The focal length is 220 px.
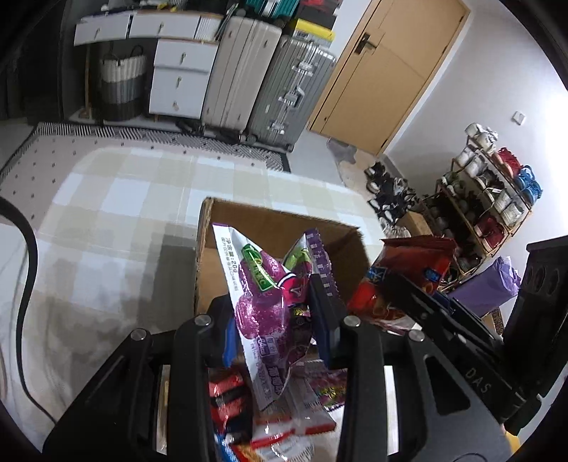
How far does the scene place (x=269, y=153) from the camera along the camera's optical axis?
152.8 cm

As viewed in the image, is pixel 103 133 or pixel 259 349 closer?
pixel 259 349

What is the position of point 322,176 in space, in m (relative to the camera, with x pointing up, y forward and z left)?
(0.358, 1.589, -0.316)

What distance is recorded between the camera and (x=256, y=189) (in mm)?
422

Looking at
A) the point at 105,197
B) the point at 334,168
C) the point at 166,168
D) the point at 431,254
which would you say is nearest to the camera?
the point at 431,254

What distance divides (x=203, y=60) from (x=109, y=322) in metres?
1.375

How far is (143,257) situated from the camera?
252mm

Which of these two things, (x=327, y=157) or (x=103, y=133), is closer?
(x=103, y=133)

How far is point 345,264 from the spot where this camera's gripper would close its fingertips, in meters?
0.181

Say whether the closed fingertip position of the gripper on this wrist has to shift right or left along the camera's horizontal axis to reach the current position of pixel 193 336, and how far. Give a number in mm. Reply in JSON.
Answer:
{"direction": "left", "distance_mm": 27}

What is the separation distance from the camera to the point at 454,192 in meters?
1.256

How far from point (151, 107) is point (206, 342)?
1614mm

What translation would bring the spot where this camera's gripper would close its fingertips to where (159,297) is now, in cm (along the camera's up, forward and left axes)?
(-5.6, 10.0, 14.9)

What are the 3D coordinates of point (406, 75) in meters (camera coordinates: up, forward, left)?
(1.533, 1.578, -1.303)

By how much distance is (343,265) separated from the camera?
0.948 ft

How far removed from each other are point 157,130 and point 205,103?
38.1 centimetres

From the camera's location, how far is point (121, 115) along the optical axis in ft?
3.493

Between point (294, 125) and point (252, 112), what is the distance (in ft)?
1.055

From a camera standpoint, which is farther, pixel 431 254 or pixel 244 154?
pixel 244 154

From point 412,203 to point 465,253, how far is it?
0.678 meters

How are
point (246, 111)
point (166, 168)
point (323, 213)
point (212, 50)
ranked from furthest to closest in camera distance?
point (246, 111) → point (212, 50) → point (323, 213) → point (166, 168)

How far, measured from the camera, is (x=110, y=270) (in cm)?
22.5

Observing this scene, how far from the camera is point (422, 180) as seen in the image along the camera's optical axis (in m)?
1.838

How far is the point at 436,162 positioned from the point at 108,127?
279.5cm

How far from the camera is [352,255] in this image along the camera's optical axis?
27.7 centimetres

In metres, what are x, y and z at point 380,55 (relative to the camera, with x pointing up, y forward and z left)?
(1.591, 1.439, -0.942)

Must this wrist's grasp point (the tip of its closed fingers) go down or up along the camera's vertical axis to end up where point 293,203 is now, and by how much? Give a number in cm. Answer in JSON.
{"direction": "up", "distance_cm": 7.7}
